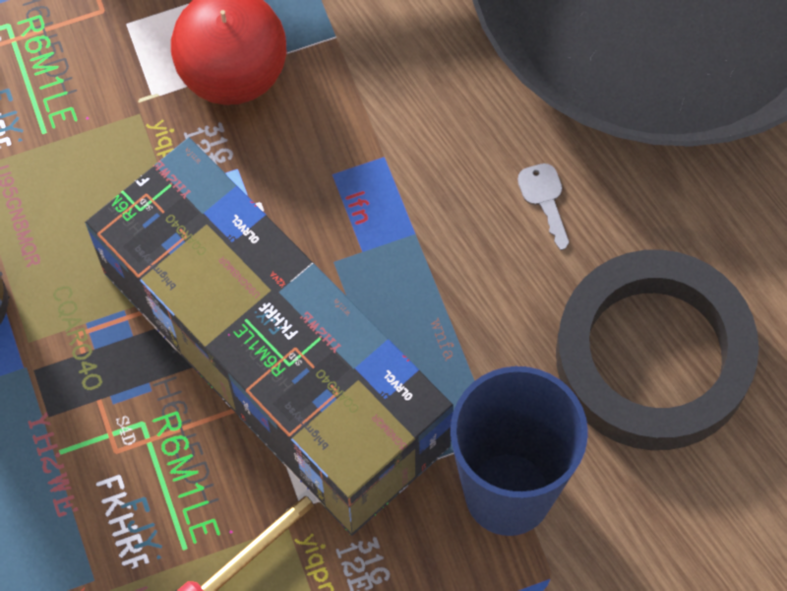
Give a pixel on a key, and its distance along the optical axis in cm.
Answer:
(544, 197), 117.3 cm

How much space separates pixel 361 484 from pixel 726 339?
0.751ft

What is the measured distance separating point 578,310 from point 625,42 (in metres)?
0.181

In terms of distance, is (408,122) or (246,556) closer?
(246,556)

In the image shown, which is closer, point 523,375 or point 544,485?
point 523,375

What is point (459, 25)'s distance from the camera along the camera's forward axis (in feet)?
3.993

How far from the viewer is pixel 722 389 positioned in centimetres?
110.8

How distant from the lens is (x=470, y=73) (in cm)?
120.5

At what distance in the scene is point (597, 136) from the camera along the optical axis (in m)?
1.190

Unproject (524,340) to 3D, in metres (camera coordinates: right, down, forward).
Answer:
(0.074, 0.025, 1.145)

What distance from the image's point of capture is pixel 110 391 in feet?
3.724

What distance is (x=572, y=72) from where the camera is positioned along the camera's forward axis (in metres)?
1.201

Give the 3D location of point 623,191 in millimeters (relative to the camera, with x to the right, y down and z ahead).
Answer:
(133, -60, 1177)

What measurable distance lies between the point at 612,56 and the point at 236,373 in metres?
0.314

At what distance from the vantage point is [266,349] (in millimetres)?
1062

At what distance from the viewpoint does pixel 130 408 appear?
44.55 inches

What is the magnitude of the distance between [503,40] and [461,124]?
2.16 inches

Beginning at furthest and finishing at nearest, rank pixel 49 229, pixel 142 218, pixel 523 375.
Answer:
1. pixel 49 229
2. pixel 142 218
3. pixel 523 375
